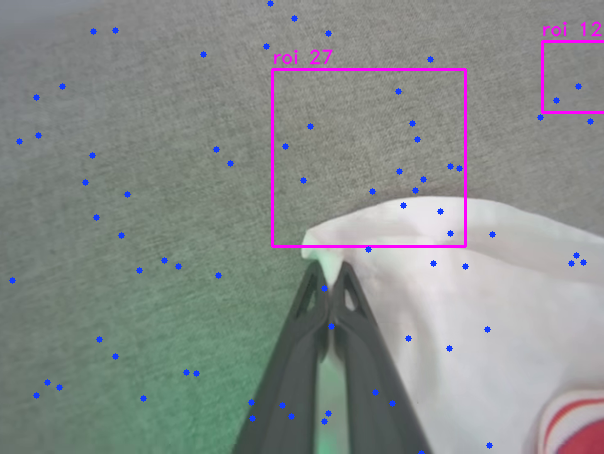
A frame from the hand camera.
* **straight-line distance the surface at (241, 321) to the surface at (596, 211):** 15.3 centimeters.
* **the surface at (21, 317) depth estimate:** 11.3 centimeters.
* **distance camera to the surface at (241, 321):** 11.3 centimeters.
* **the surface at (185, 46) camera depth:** 12.7 centimeters.
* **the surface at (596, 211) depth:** 11.7 centimeters.
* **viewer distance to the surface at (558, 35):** 12.5 centimeters.
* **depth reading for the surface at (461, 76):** 12.4 centimeters.
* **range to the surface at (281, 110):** 12.4 centimeters.
